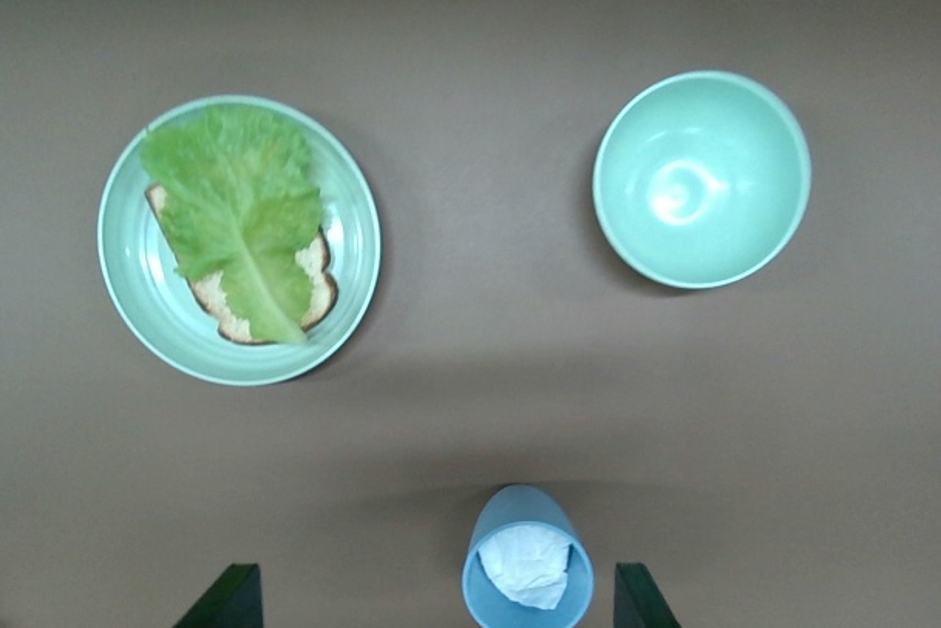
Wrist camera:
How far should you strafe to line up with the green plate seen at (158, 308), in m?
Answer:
About 0.226 metres to the left.
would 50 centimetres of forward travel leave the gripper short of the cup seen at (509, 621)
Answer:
No.
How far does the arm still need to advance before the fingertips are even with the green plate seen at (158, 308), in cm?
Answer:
The green plate seen at (158, 308): 28.1 centimetres.
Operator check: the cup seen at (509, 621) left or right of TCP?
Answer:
Right for the cup seen at (509, 621).
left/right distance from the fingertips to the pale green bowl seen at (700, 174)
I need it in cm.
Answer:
I'd say 16.7 centimetres to the right.
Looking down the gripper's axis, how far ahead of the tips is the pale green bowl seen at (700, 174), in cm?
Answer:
It's 27.3 centimetres.
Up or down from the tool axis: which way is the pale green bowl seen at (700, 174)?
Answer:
Go up.
